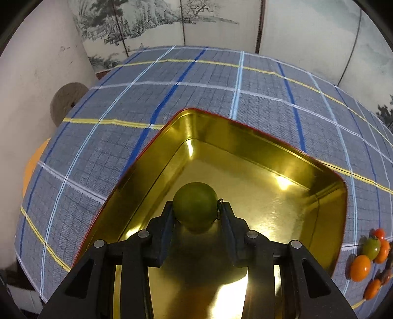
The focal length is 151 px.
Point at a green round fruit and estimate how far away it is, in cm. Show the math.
Pixel: (196, 205)
Endpoints: (173, 208), (217, 207)
Span in pixels = √((217 - 173)² + (208 - 207)²) = 44 px
True span ≈ 3.3 cm
Depth = focal length · true span / span in pixels = 151 · 3.3 / 44 = 11.3 cm
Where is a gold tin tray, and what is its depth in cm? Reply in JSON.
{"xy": [269, 152], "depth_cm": 12.4}
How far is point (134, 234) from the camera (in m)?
0.073
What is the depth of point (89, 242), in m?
0.079
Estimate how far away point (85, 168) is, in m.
0.166
